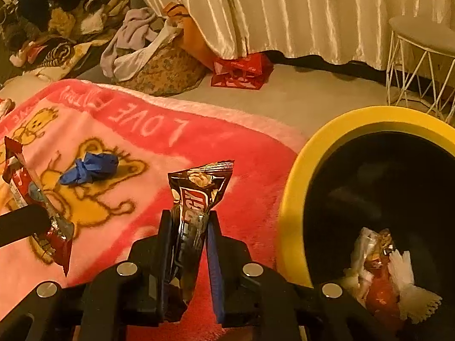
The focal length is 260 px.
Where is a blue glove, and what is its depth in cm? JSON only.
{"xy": [97, 165], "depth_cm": 31.7}
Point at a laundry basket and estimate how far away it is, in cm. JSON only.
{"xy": [397, 169], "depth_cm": 23.5}
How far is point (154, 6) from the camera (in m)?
1.644
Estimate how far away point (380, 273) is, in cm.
26.4
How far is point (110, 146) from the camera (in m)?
0.399
